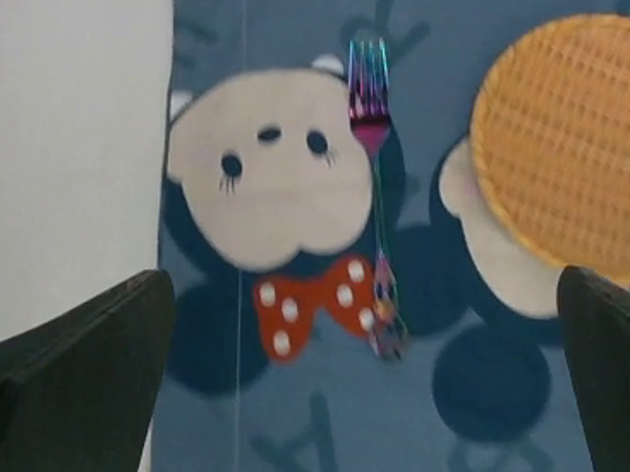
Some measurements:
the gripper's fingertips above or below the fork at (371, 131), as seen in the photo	below
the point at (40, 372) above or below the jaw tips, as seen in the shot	below
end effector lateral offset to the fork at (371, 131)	5 mm to the right
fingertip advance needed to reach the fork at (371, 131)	233 mm
